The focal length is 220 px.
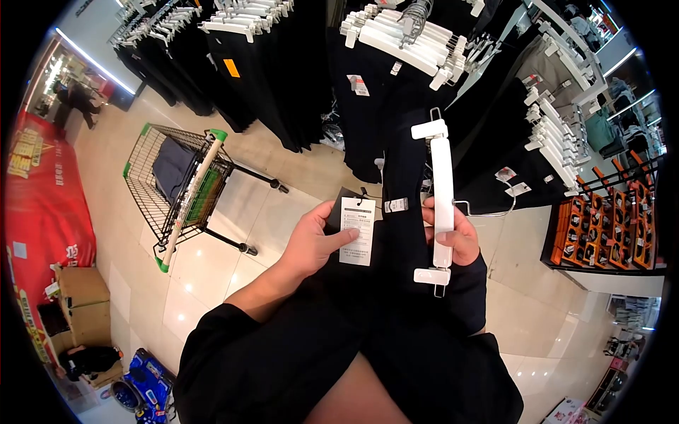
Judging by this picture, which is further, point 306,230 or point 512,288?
point 512,288

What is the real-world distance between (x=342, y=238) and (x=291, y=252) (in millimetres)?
81

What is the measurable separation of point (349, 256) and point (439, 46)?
1.779 feet

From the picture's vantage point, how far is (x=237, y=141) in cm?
164.0

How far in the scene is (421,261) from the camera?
1.077 feet

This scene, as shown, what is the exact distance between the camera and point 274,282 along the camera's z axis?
12.77 inches

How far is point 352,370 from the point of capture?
184 millimetres

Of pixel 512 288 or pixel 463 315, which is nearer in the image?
pixel 463 315

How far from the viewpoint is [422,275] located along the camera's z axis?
0.327 metres

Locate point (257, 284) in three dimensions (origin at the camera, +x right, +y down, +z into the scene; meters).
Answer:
(-0.141, 0.130, 0.334)

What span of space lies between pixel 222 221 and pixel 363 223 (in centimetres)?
144.2

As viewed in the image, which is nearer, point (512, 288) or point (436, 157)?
point (436, 157)

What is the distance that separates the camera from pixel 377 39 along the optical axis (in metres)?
0.393

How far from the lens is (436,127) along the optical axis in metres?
0.310

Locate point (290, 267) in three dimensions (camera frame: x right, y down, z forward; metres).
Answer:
(-0.078, 0.091, 0.321)

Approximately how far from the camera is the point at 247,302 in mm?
327

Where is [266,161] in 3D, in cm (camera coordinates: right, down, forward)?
(-58.0, -36.4, 160.5)

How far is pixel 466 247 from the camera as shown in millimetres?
274

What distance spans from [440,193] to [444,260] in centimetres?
10.3

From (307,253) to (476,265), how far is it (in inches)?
10.63

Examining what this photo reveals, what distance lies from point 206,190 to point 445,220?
3.423ft
